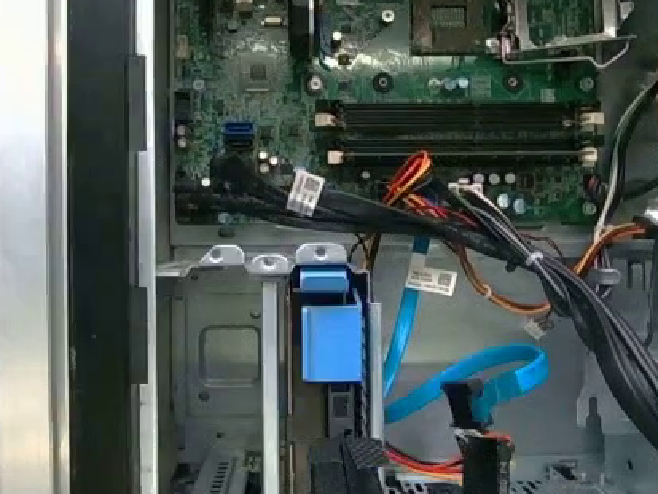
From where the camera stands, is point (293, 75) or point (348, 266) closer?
point (348, 266)

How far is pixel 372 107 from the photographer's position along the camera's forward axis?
35.3 centimetres

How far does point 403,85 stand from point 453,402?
218 mm

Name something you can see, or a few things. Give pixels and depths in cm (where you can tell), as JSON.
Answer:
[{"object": "blue data wire", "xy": [475, 386]}, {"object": "black power plug", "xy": [485, 461], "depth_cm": 20.4}, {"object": "motherboard", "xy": [435, 10], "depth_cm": 36.2}]

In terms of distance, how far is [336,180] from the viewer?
0.358m

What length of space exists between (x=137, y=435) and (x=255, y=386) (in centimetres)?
16.9

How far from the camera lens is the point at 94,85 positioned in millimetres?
198

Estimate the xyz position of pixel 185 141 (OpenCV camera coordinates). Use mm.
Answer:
(-79, -59, 346)

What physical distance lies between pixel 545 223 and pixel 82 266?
0.883 ft

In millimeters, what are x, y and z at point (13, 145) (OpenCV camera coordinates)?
(-188, -60, 366)

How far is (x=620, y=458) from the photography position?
36.0cm

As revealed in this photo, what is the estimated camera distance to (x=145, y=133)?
0.204 meters

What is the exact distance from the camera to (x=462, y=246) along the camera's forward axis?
0.331m

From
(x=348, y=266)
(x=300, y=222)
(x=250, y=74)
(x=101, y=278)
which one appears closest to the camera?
(x=101, y=278)

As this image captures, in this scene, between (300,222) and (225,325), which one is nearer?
(300,222)

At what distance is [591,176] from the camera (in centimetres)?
36.5

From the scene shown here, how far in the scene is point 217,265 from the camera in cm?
21.8

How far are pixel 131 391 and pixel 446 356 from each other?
0.225 metres
